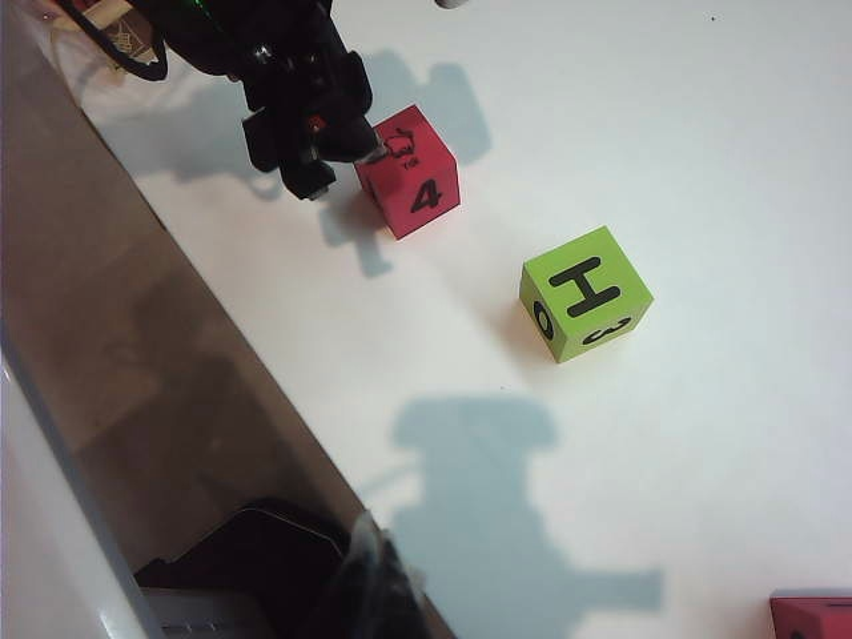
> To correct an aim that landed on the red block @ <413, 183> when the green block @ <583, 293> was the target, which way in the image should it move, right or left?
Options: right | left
right
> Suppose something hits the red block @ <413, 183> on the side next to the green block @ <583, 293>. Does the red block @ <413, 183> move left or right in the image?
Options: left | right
left
